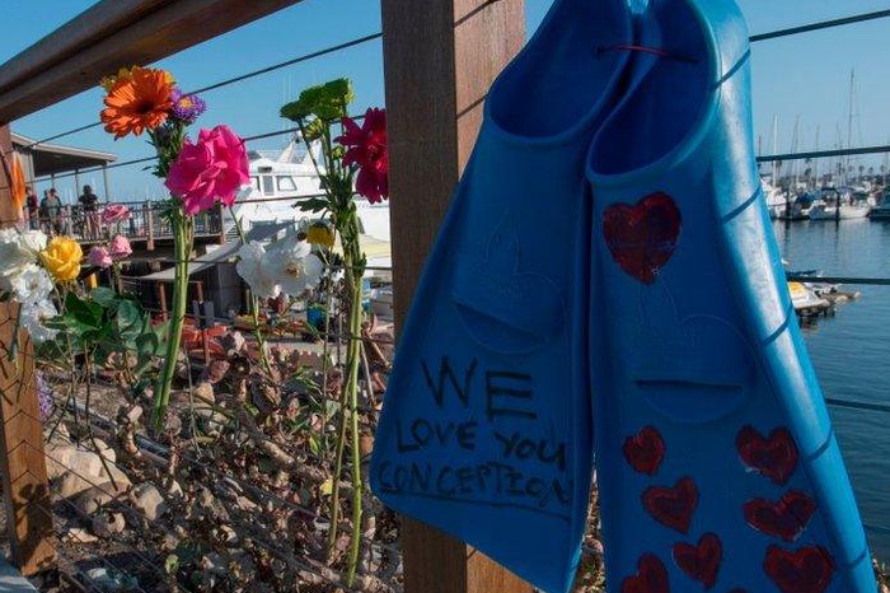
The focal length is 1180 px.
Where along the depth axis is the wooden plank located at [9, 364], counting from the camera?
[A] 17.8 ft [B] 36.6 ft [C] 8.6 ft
C
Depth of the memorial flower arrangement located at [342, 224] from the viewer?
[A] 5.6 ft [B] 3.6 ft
A
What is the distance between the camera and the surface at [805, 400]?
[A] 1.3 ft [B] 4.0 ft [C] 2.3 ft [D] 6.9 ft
B
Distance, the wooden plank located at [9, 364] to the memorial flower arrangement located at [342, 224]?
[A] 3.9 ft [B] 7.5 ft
A
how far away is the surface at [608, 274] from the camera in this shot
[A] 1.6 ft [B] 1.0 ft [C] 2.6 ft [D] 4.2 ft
D
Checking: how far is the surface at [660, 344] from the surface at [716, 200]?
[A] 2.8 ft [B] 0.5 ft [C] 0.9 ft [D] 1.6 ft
B
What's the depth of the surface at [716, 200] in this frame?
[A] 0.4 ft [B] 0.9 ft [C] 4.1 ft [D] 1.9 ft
C
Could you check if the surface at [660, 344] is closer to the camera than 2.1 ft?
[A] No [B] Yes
A
